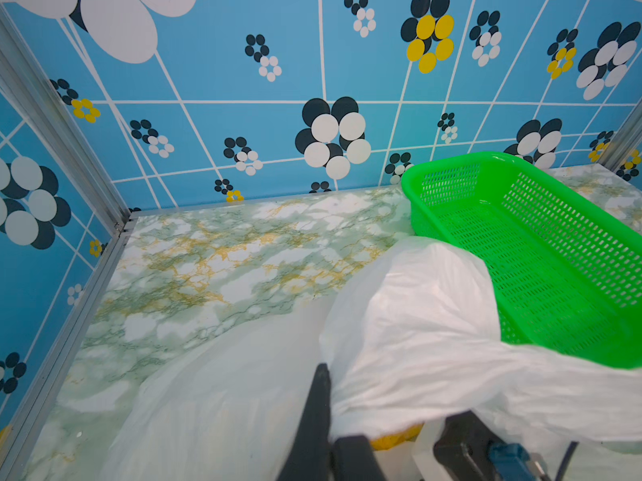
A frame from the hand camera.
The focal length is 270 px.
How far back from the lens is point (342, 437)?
Point (342, 437) sits about 6.6 cm away.

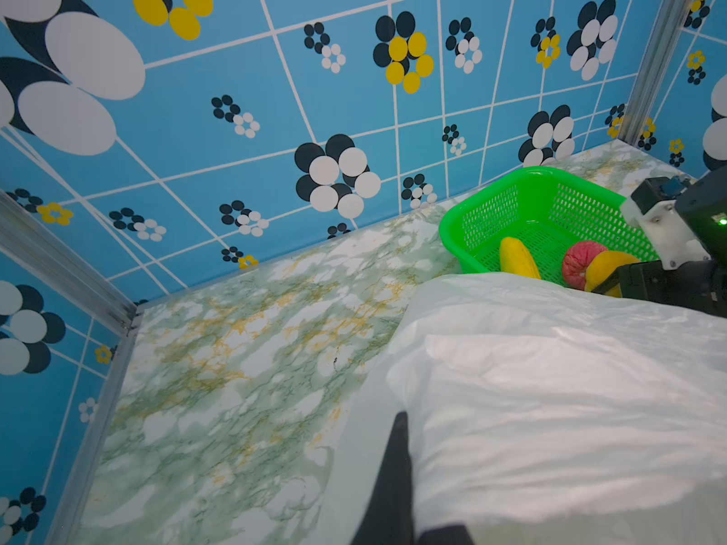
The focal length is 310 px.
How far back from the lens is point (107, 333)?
Point (107, 333) sits about 64.8 cm away.

